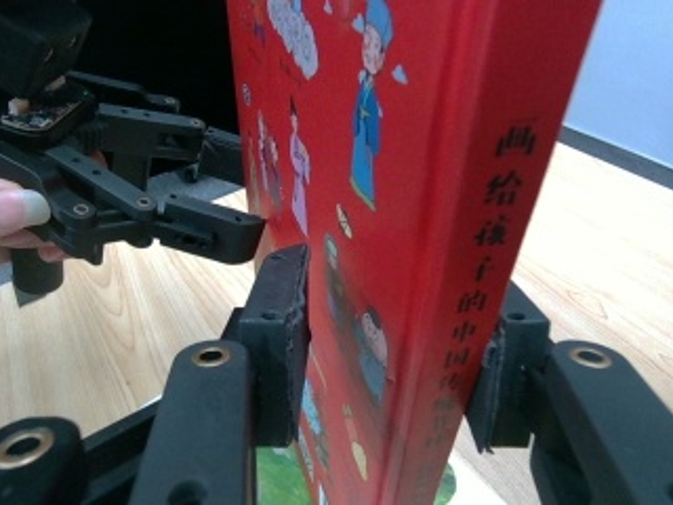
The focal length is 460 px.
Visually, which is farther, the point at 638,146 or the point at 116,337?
the point at 638,146

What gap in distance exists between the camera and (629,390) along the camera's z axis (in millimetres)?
61

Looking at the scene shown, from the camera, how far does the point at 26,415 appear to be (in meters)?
0.289

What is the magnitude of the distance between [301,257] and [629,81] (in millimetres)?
1626

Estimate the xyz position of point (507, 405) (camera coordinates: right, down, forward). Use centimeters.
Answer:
(2.9, 2.5, 7.6)

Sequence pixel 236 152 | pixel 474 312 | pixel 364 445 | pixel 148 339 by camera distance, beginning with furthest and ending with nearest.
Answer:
pixel 148 339 → pixel 236 152 → pixel 364 445 → pixel 474 312

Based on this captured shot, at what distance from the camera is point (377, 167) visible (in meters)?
0.066

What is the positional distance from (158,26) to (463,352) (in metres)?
1.366

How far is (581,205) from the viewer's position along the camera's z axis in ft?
1.360

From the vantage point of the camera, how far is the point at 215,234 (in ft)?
0.612

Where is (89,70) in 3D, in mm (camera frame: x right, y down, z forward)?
(-630, -464, 1154)

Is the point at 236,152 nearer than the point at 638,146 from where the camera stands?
Yes

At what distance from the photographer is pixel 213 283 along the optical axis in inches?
14.59

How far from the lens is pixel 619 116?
4.692 ft

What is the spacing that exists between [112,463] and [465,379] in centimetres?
5.5

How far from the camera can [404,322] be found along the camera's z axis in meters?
0.067

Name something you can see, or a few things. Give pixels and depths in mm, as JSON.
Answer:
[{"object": "red book", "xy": [417, 211], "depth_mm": 57}]

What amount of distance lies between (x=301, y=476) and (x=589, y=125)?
1649 mm
